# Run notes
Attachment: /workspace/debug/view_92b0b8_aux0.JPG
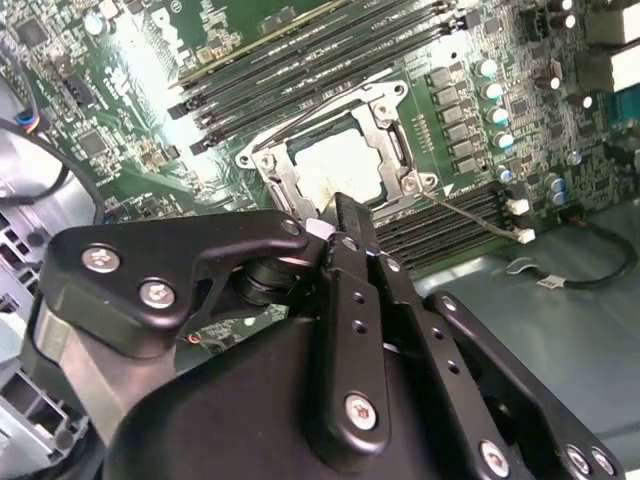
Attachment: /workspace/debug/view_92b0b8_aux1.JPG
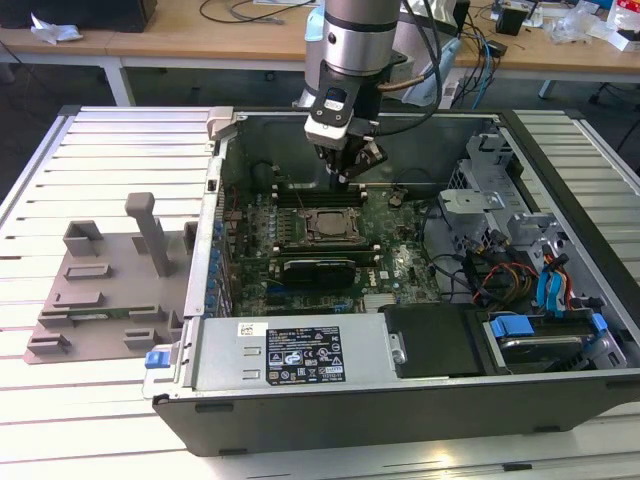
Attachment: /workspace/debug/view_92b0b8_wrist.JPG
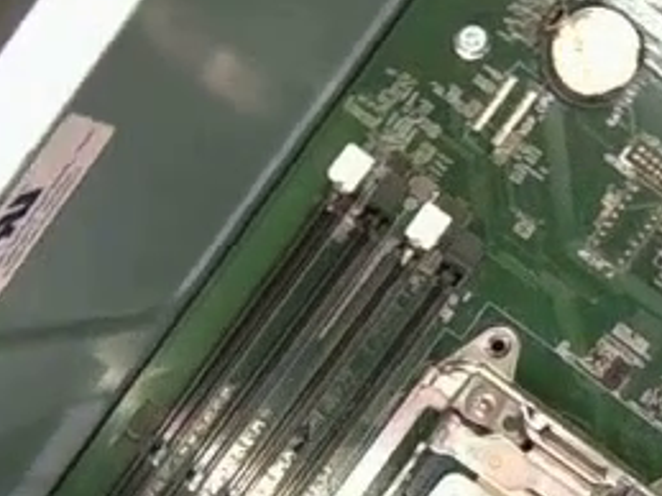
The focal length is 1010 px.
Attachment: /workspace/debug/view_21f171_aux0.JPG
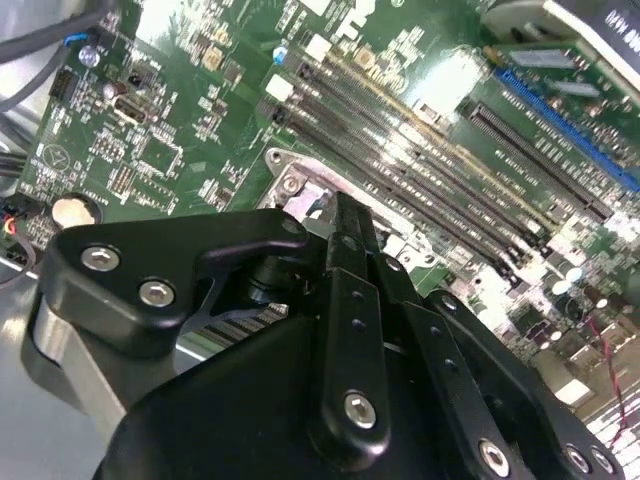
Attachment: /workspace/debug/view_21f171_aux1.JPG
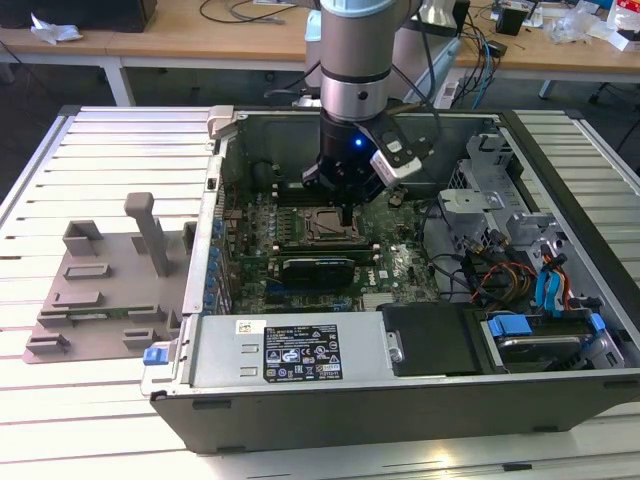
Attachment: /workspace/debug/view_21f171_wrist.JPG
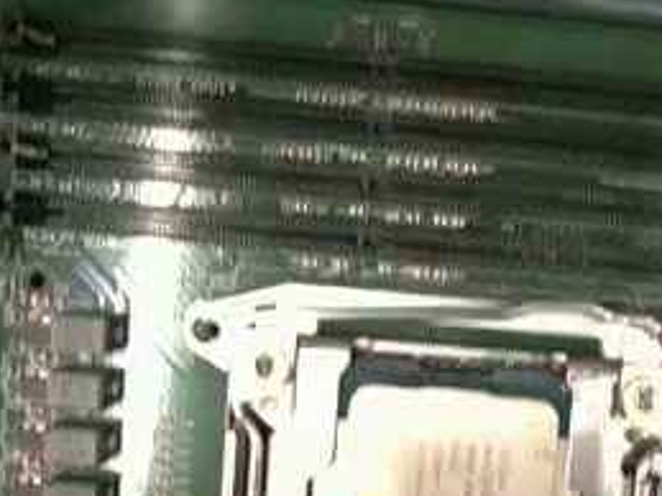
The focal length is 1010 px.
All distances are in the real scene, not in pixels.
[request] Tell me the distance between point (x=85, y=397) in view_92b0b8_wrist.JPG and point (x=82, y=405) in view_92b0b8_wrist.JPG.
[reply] 7 mm
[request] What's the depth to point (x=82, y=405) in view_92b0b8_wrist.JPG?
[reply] 232 mm
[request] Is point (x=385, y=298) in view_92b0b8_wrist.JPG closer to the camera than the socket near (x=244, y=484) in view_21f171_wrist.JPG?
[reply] no
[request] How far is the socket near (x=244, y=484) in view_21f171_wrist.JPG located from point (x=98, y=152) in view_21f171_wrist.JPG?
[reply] 67 mm
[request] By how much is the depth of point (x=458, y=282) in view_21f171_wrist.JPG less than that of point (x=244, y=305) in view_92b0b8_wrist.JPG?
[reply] 49 mm
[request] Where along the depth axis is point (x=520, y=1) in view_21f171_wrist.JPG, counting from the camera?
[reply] 187 mm
